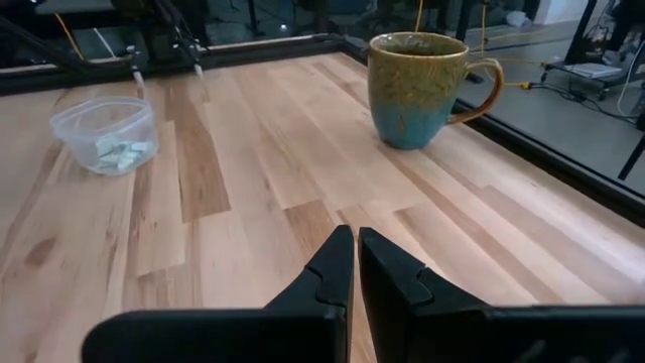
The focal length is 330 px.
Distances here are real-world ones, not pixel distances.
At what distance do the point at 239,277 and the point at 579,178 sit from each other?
335 mm

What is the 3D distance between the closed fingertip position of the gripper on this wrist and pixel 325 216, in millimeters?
189

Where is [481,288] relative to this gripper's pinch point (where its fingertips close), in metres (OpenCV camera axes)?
(0.099, 0.058, 0.124)

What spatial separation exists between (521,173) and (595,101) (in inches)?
119.93

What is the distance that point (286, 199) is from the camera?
1.042 ft

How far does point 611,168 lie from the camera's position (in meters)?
1.849

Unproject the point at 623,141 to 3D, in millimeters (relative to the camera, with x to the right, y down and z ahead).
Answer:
(1907, -267, 2099)

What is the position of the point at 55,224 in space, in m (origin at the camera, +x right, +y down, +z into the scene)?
(-0.244, 0.037, 0.290)

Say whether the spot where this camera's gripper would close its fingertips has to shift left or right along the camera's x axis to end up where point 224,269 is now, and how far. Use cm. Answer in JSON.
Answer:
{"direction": "left", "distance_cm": 9.0}

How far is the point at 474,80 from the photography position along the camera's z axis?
119.53 inches

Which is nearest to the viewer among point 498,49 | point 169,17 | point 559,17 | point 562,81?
point 169,17

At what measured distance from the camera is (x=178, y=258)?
258 millimetres

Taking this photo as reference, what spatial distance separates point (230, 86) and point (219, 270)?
409 mm

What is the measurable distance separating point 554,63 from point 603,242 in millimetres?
3540

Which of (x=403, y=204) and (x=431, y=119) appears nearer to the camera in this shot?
(x=403, y=204)

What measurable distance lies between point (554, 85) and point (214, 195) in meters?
3.444

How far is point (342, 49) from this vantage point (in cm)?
75.1

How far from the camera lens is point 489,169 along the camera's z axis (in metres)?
0.356

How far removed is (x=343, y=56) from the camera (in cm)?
70.7

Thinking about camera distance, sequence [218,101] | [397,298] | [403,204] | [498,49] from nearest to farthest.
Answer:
[397,298] → [403,204] → [218,101] → [498,49]

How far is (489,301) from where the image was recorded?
225 mm

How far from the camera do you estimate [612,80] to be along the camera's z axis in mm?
2717

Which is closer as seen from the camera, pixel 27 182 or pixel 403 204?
pixel 403 204

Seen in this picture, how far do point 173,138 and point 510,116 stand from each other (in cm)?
257.1

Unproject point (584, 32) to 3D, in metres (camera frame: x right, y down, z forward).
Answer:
(2.346, -1.380, 2.981)

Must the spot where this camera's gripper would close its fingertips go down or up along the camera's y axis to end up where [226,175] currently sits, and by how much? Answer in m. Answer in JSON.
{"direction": "up", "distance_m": 0.026}

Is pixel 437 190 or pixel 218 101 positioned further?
pixel 218 101
